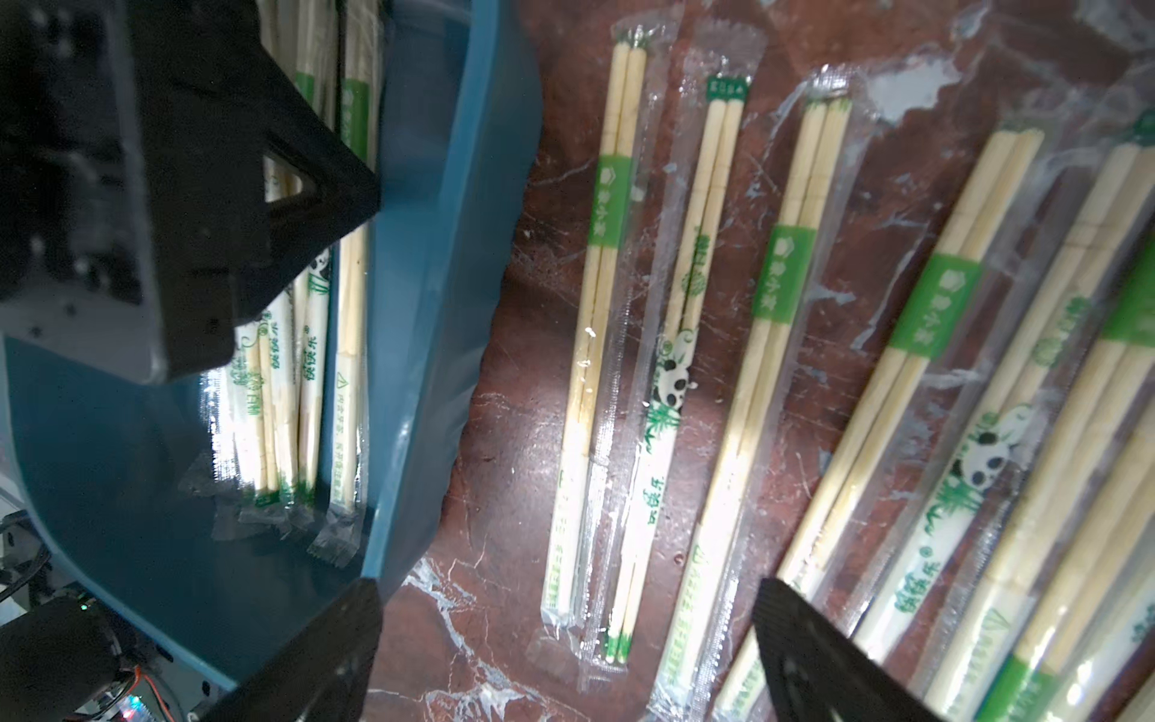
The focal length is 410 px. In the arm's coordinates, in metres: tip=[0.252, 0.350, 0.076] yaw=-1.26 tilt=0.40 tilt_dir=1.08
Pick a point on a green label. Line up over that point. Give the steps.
Green label: pixel (948, 279)
Where the gripper would land: (615, 473)
Error right in the picture ≈ 0.093 m
Error up in the picture ≈ 0.069 m
Picture right, in the arm's axes = (cos(yaw), sin(yaw)) = (cos(-1.26), sin(-1.26)) = (0.306, -0.952)
Picture up, in the arm's axes = (-sin(yaw), cos(yaw)) = (0.952, 0.306)
Move = error right * picture right + error up * picture up = 0.093 * (0.306, -0.952) + 0.069 * (0.952, 0.306) = (0.094, -0.067) m
Goal = tip + move = (0.252, 0.350) + (0.094, -0.067) = (0.346, 0.283) m
Length of the move = sqrt(0.094^2 + (-0.067)^2) = 0.115 m
Lined up to begin with (within 0.02 m)? 0.115 >= 0.02, so no
